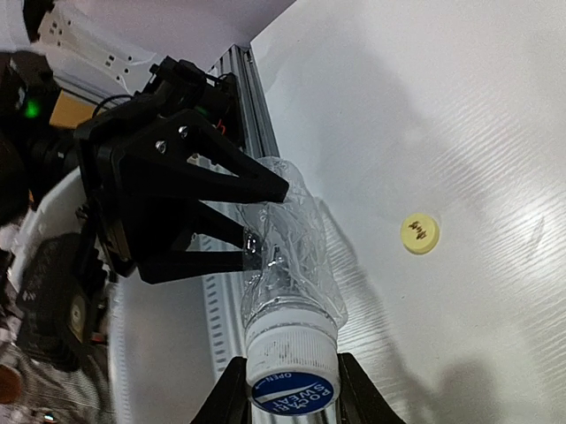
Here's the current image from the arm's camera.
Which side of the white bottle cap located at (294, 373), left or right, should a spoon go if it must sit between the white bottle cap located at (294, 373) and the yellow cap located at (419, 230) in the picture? Right.
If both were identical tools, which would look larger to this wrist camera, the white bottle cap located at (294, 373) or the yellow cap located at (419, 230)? The white bottle cap.
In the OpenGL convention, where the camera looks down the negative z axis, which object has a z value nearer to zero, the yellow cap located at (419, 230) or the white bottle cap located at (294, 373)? The white bottle cap.
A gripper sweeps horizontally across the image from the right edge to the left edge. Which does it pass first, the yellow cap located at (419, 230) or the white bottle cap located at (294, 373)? The yellow cap.
